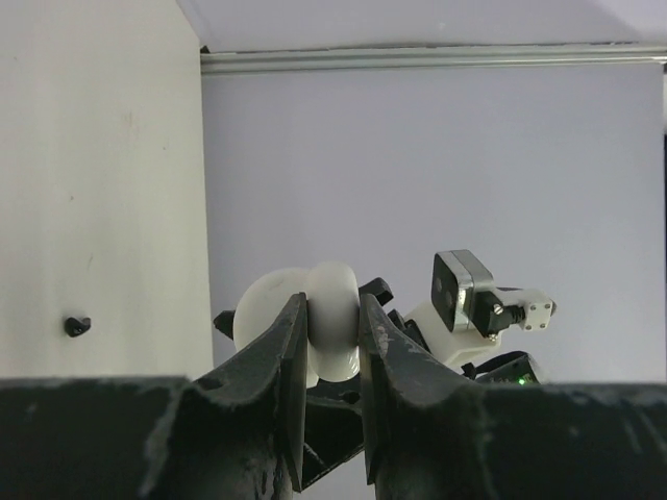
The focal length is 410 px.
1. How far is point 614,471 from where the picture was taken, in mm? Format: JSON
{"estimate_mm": 30}
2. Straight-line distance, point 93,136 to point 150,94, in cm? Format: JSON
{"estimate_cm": 16.3}
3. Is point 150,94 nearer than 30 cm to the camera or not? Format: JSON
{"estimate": false}
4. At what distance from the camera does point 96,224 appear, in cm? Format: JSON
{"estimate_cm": 37.8}
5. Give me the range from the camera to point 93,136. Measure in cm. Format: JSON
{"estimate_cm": 37.8}
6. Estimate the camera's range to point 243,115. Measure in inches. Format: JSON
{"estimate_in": 31.5}
